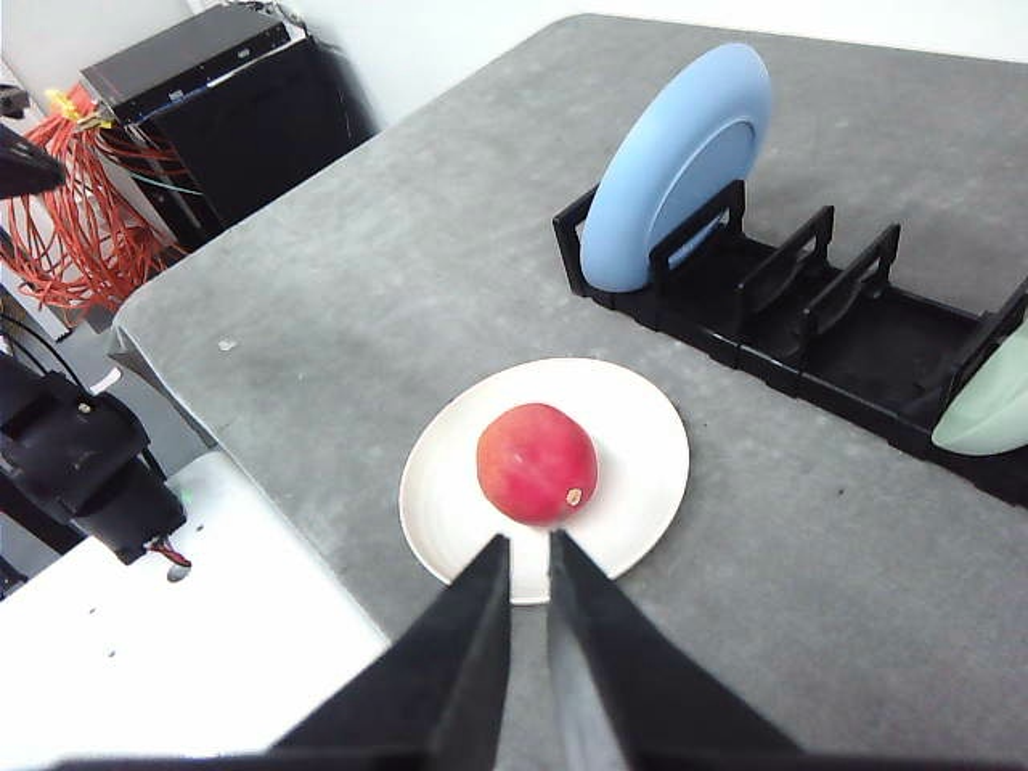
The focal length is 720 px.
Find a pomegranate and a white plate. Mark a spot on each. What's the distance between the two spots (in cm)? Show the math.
Pomegranate: at (537, 456), depth ≈ 44.5 cm
White plate: at (630, 418), depth ≈ 51.8 cm
Gap across the image ≈ 7.0 cm
Depth gap = 51.8 - 44.5 = 7.3 cm
Distance = √(gap across the image² + depth gap²) = √(7.0² + 7.3²) = 10.1 cm
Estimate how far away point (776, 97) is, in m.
0.791
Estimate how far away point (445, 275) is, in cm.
72.3
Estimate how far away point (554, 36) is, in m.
1.069
